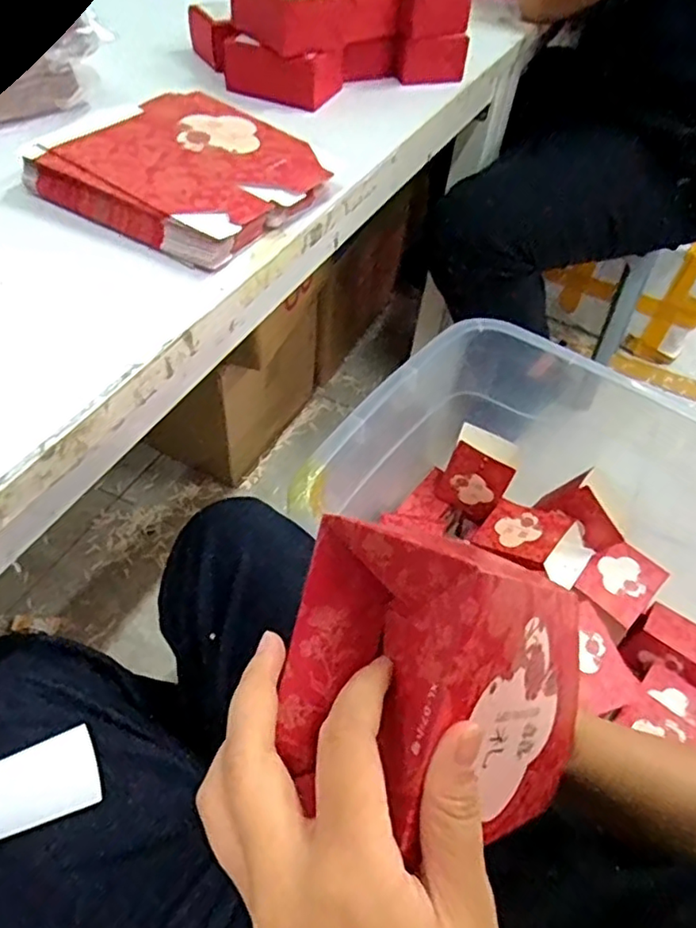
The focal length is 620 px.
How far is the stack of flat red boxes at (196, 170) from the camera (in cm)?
49.3
